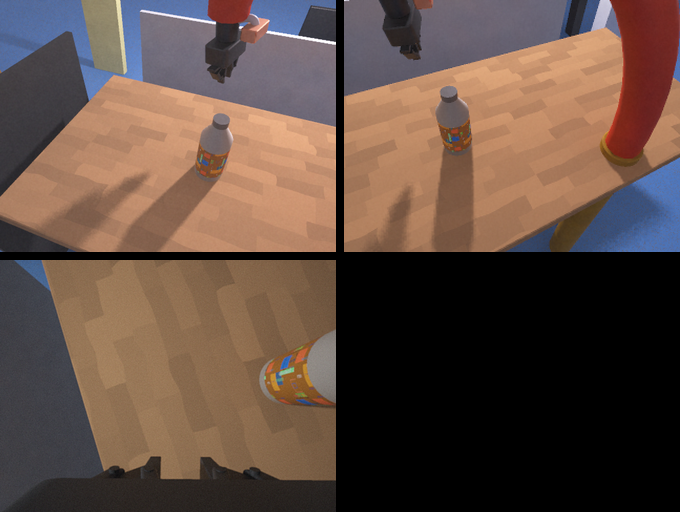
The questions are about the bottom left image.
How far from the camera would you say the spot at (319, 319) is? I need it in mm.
Around 247 mm.
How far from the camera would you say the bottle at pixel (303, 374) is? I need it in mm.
Around 158 mm.
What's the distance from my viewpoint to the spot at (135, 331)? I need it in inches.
Around 10.3 in.
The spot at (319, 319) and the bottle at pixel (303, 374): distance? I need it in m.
Around 0.145 m.
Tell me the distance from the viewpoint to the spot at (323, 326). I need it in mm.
Around 246 mm.
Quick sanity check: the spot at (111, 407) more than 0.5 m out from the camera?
No.
